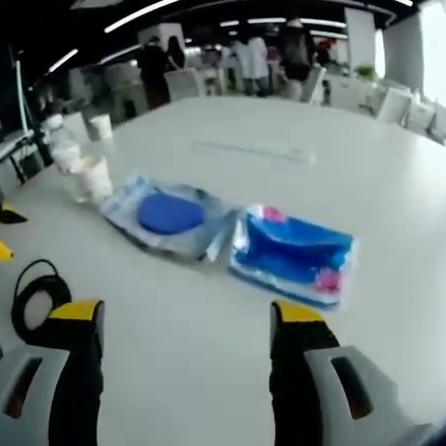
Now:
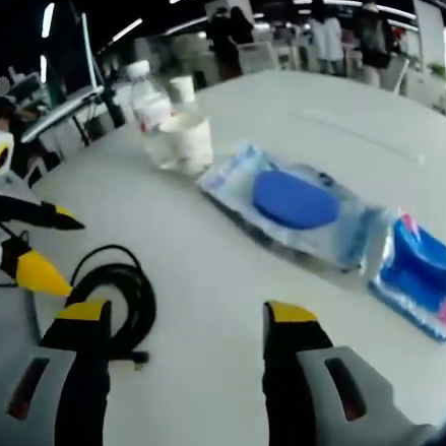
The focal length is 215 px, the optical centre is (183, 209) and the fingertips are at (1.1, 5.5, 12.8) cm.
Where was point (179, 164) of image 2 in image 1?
[87, 197]
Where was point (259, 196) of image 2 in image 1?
[142, 215]
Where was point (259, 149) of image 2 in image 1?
[147, 178]
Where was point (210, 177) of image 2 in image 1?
[109, 204]
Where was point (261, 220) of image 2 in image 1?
[141, 232]
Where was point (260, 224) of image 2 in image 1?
[139, 235]
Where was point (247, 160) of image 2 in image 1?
[138, 188]
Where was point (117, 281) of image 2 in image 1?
[47, 288]
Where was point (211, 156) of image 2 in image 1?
[110, 189]
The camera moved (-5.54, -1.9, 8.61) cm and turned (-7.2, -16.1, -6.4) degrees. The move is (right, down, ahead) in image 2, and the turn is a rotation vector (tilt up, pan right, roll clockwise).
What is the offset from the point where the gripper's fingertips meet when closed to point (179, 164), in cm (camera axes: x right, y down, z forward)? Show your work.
In image 1: (87, 197)
Lens distortion: too large to triangulate
Estimated depth ≈ 29.4 cm
Right of the camera ≈ -0.6 cm
Down from the camera ≈ -6.3 cm
From the fingertips = (right, down, depth) - fingertips = (-0.6, -6.3, 29.4) - (1.1, 5.5, 12.8) = (-1.7, -11.8, 16.6) cm
Between the fingers? no
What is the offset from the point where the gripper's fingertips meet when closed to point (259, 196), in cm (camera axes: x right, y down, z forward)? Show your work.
In image 1: (142, 215)
Lens distortion: too large to triangulate
Estimated depth ≈ 22.9 cm
Right of the camera ≈ 8.4 cm
Down from the camera ≈ -1.4 cm
From the fingertips = (right, down, depth) - fingertips = (8.4, -1.4, 22.9) - (1.1, 5.5, 12.8) = (7.3, -6.9, 10.1) cm
Between the fingers? no
